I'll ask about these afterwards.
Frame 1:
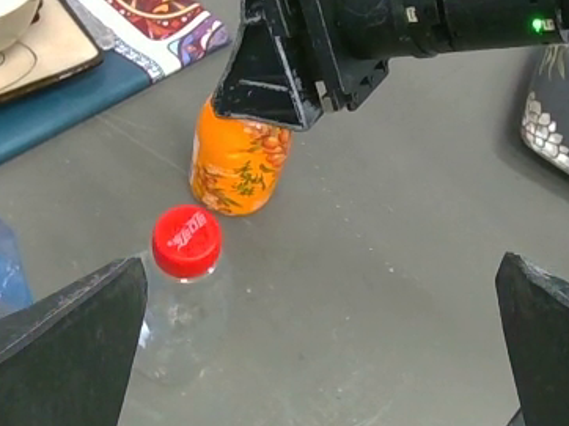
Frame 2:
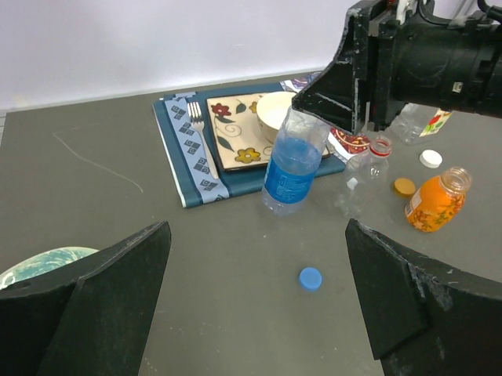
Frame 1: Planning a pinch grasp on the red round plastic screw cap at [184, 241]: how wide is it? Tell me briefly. 3cm, roughly.
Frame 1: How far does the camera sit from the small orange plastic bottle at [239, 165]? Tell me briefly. 40cm or so.
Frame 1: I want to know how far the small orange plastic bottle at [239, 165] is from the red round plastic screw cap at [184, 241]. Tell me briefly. Approximately 15cm.
